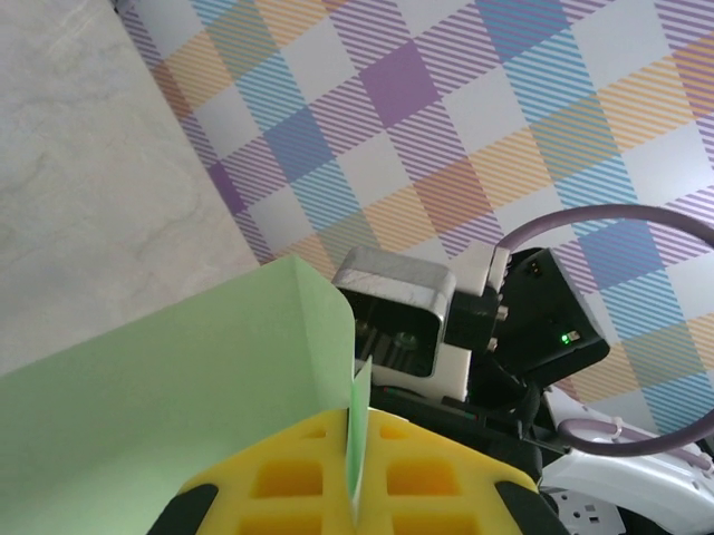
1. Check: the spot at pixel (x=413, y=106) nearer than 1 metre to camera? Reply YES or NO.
YES
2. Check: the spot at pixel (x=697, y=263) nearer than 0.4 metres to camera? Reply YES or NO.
NO
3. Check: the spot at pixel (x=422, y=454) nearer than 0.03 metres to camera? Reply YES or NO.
NO
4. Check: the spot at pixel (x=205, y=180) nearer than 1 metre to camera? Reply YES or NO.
YES
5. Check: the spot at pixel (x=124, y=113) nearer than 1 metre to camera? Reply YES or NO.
YES
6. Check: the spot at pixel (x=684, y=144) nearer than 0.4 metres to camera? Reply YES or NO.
NO
